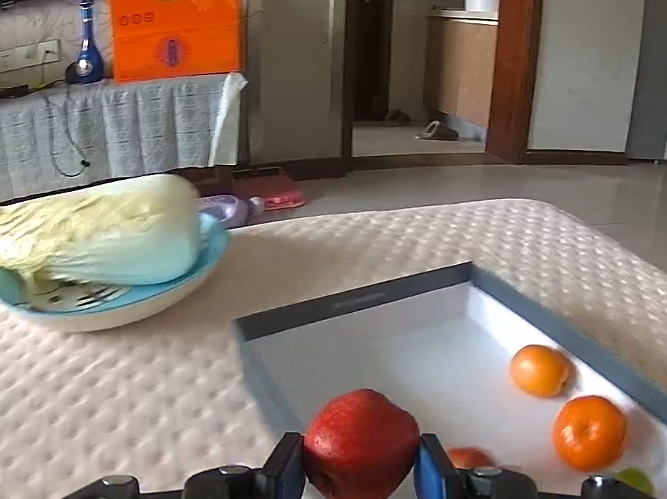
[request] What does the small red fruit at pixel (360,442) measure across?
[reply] ~0.029 m
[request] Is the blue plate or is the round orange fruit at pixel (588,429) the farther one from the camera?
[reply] the blue plate
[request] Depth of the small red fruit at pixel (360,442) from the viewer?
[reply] ~0.136 m
